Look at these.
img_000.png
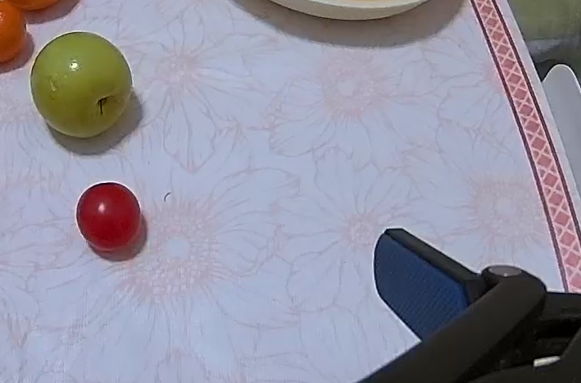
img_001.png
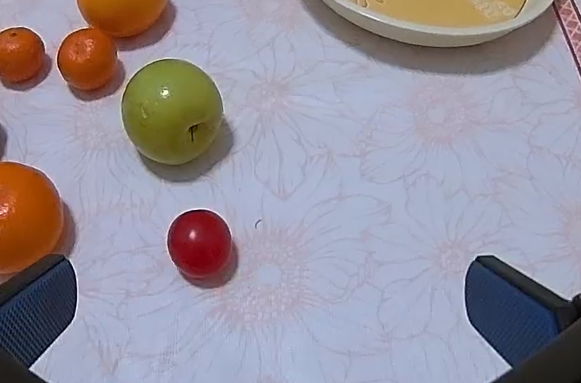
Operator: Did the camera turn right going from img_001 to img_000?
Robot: yes
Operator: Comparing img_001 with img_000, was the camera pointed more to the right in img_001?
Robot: no
